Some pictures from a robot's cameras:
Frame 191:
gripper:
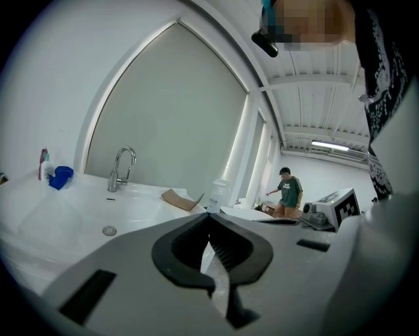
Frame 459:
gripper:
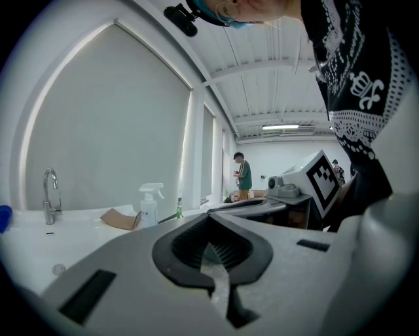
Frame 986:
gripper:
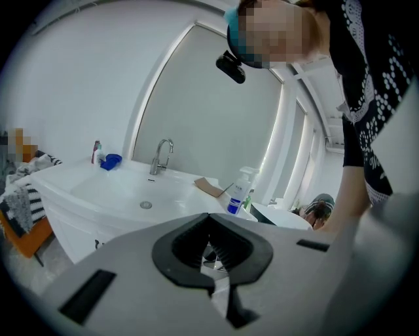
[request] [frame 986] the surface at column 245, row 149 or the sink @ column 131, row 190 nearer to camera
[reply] the sink @ column 131, row 190
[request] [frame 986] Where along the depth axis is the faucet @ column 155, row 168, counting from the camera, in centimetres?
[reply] about 59.2 cm
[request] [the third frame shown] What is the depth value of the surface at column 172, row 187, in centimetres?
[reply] about 56.6 cm
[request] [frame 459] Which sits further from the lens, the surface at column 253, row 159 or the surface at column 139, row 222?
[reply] the surface at column 253, row 159
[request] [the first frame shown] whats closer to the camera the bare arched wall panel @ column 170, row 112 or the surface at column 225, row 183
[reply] the surface at column 225, row 183
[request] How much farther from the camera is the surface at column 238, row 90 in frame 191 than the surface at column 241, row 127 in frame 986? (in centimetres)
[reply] 27.6 cm
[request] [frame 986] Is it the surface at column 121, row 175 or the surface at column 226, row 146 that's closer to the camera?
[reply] the surface at column 121, row 175
